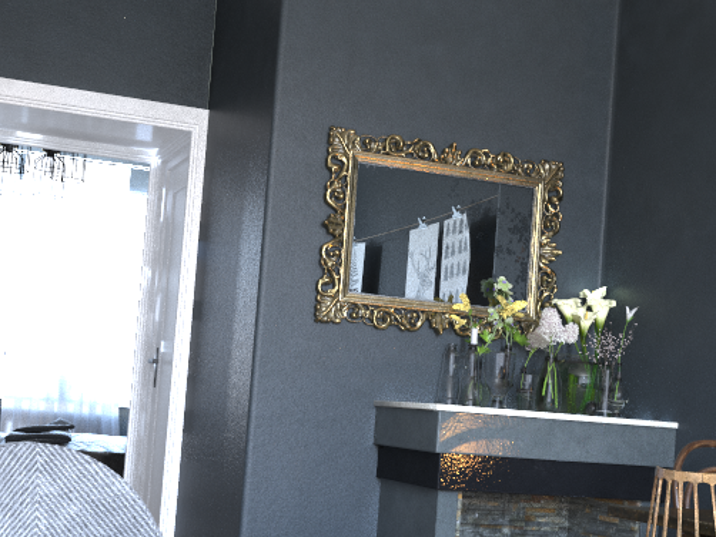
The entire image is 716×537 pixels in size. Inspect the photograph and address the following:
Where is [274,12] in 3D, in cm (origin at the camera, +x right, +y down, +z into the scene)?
(-33, -101, 507)

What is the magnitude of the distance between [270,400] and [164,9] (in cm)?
214

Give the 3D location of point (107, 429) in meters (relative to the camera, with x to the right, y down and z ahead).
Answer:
(-2.02, 1.30, 10.15)

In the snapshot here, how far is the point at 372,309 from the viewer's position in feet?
16.3

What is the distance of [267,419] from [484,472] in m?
0.88

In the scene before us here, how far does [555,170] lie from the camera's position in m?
5.31

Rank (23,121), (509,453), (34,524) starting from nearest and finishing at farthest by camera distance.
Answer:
(34,524), (509,453), (23,121)

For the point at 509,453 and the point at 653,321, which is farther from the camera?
the point at 653,321

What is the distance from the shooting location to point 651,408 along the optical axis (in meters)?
4.93

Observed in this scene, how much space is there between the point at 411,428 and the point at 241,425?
696 mm

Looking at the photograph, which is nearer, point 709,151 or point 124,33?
point 709,151

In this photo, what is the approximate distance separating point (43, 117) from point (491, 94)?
2.28 metres

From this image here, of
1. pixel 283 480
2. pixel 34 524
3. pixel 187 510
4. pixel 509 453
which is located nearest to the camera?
pixel 34 524

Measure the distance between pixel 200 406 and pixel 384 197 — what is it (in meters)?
1.30

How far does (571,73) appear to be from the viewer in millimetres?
5415

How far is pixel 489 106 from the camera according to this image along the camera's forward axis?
5.27 meters

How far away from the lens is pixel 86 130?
6424mm

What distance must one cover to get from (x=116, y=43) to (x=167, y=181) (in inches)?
42.1

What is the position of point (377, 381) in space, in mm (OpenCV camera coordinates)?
(76, 447, 4995)

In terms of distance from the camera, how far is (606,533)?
4914mm

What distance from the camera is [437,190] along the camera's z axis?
5128mm

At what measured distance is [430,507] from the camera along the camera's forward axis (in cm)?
450

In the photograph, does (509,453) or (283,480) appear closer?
(509,453)
